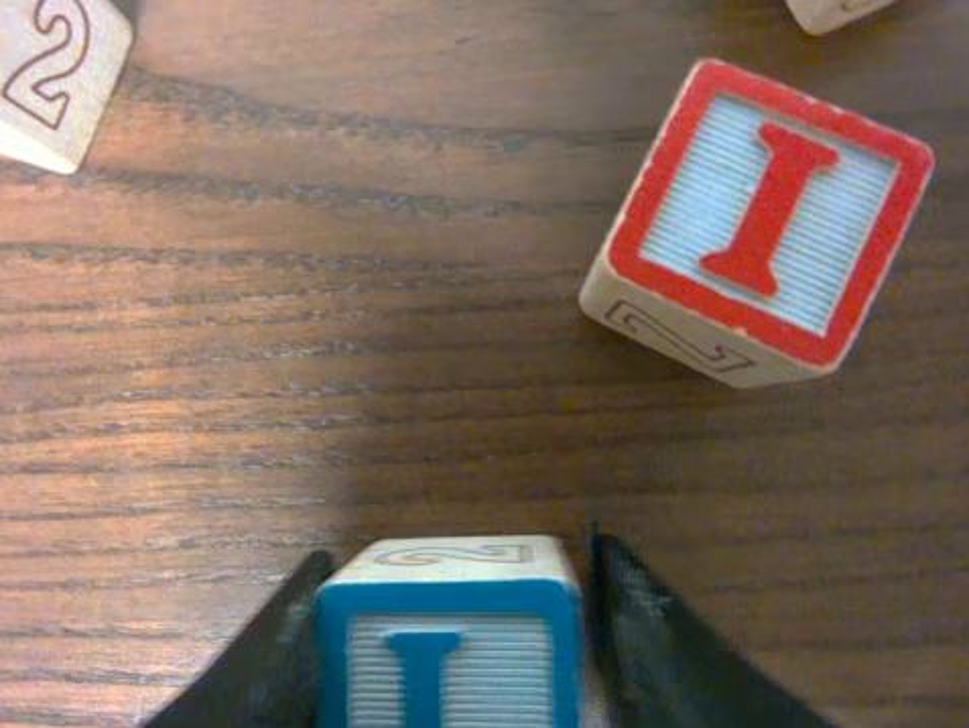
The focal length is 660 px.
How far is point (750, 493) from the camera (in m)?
0.102
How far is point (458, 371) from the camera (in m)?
0.108
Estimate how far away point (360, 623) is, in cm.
7.4
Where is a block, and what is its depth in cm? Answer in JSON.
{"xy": [768, 210], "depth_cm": 7.6}
